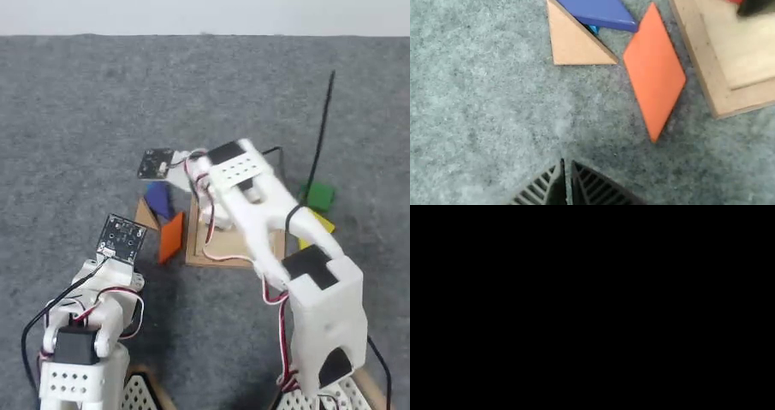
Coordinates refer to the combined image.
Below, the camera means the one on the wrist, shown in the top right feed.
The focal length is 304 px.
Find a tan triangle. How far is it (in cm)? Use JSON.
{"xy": [573, 42], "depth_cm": 14.7}
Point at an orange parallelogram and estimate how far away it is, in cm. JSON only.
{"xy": [654, 76], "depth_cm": 14.1}
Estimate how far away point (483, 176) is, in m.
0.146
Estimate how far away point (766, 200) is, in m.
0.128
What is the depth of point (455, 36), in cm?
16.7
